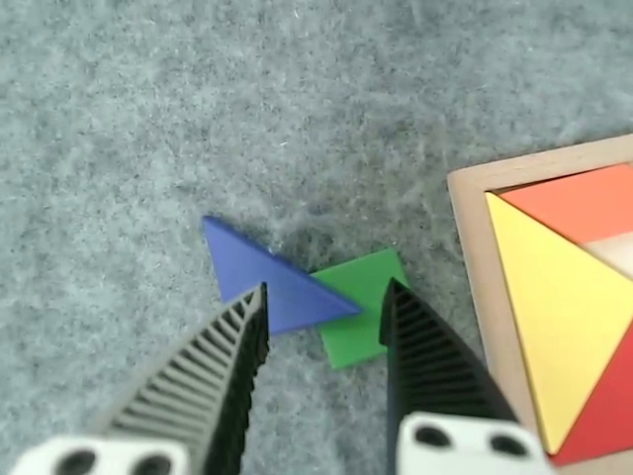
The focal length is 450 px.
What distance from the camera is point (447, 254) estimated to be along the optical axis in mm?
173

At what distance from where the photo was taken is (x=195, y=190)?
0.175 meters

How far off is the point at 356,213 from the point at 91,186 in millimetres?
104

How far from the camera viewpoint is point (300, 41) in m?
0.179

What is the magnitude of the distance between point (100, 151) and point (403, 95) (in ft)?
0.398

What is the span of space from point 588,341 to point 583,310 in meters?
0.011

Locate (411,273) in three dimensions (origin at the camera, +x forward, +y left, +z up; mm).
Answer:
(173, -38, -14)

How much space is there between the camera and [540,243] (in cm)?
16.4

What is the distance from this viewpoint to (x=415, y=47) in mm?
179

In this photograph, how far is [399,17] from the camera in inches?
7.09

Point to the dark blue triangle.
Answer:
(263, 278)

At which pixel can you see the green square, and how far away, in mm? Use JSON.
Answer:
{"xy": [365, 309], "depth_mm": 160}

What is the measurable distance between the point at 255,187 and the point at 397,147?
5.8 cm

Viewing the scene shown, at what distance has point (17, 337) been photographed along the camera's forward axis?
171 millimetres

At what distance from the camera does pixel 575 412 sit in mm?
160

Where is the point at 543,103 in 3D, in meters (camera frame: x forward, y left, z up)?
(0.178, -0.090, 0.053)
